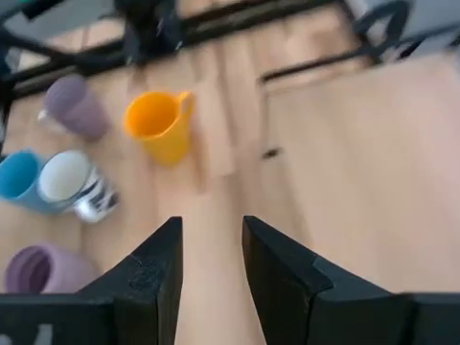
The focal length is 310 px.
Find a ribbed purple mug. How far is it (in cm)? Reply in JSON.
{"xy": [42, 264], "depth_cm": 44.9}
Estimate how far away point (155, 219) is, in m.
0.50
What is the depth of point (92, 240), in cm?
50.9
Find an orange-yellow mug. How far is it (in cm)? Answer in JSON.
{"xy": [160, 111], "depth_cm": 51.1}
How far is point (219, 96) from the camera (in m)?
0.57
